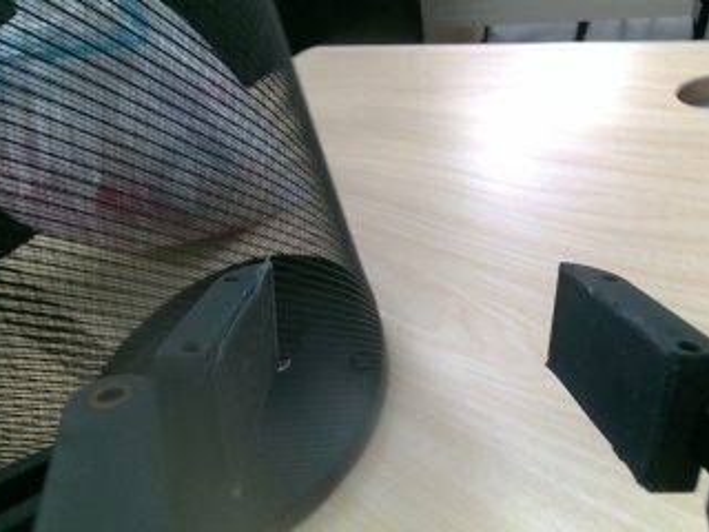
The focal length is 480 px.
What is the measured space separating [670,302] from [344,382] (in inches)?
6.73

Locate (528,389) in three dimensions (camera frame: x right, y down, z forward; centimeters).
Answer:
(8.6, 6.1, 23.4)

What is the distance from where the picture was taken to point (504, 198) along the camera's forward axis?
33.8 cm

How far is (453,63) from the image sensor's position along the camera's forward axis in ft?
1.740

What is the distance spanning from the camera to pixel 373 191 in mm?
397

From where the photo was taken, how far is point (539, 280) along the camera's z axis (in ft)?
0.912

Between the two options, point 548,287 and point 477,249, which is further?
point 477,249

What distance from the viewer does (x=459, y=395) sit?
0.244 m

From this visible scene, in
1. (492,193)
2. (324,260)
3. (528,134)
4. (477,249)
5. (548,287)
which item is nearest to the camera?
(324,260)

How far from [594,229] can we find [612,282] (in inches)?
8.92

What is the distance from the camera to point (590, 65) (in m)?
0.434

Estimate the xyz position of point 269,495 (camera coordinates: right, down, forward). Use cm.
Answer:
(-3.6, 9.8, 20.7)

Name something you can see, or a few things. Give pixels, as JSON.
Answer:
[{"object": "mesh basket wall", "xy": [122, 209]}]

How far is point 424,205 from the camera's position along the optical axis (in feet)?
1.188

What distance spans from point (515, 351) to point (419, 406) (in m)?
0.058

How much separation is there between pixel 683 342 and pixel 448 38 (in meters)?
2.173

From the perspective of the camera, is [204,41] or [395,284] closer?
[204,41]

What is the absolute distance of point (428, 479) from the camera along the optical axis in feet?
0.722
